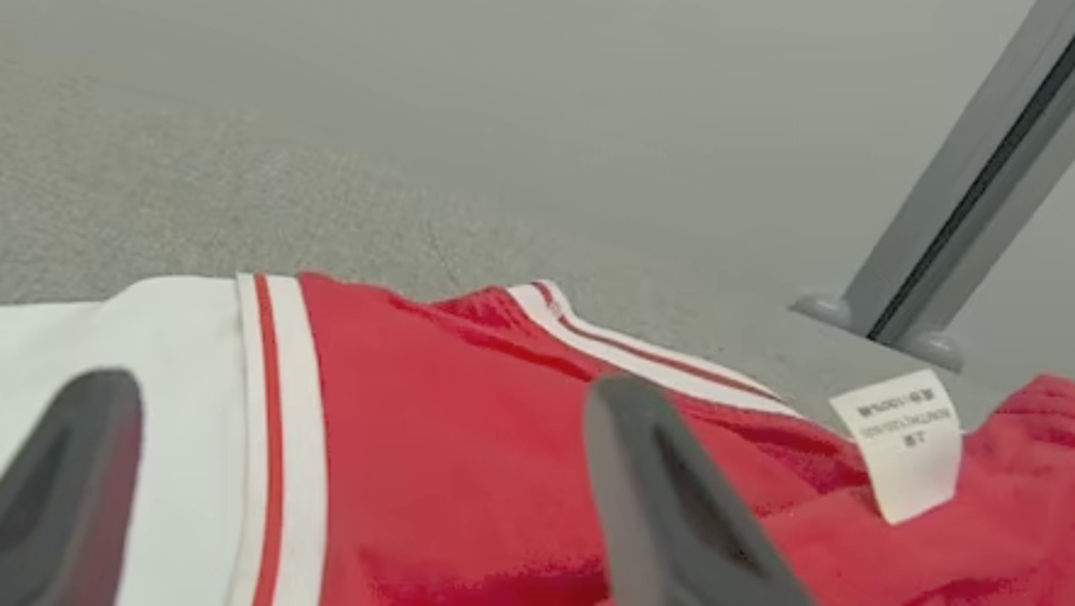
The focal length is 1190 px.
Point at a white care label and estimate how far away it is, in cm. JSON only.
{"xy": [898, 414], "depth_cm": 25.9}
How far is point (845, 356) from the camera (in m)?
0.416
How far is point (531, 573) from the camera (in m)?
0.244
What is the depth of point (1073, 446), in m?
0.275
